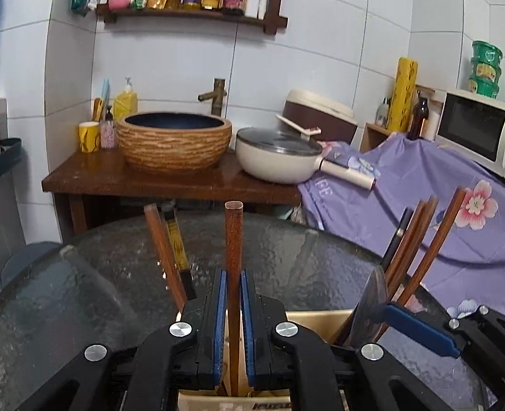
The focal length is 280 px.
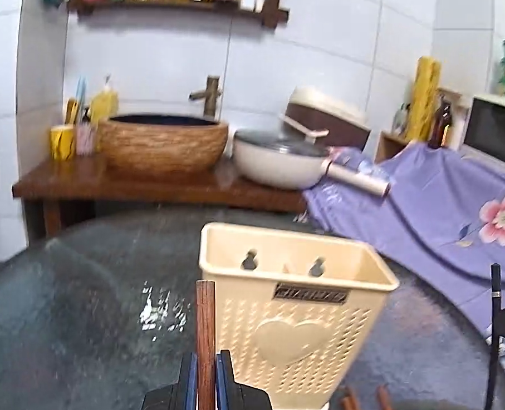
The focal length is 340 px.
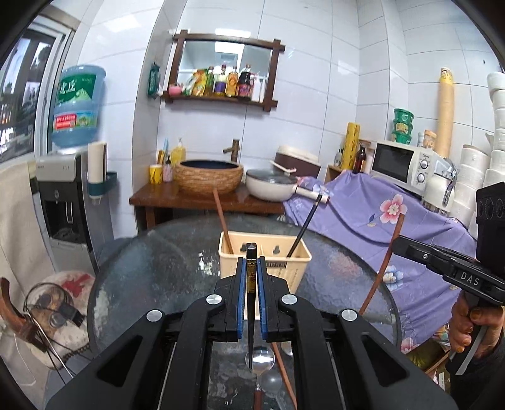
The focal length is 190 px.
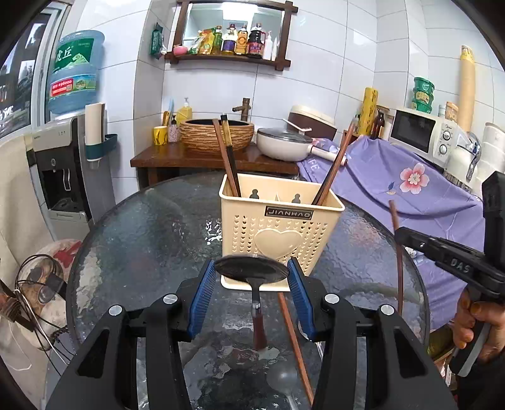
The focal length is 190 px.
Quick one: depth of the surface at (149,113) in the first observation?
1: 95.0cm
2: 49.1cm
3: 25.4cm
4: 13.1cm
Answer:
1
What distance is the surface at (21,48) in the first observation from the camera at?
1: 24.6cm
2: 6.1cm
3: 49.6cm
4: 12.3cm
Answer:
3
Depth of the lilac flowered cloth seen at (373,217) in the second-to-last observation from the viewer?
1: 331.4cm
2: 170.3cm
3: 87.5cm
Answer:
3
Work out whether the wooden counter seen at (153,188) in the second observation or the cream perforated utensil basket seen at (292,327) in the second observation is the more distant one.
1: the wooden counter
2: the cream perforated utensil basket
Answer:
1
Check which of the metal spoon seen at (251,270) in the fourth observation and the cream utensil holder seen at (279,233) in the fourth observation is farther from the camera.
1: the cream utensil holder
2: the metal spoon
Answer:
1
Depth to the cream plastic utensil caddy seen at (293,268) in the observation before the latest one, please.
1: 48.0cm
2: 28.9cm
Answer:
2
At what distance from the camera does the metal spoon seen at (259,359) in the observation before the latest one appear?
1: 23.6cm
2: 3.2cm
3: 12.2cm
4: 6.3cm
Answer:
1
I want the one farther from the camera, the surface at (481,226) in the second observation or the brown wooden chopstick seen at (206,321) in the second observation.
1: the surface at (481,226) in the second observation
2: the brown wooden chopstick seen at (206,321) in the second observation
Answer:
1
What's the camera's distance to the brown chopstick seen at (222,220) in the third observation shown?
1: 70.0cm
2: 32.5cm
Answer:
2
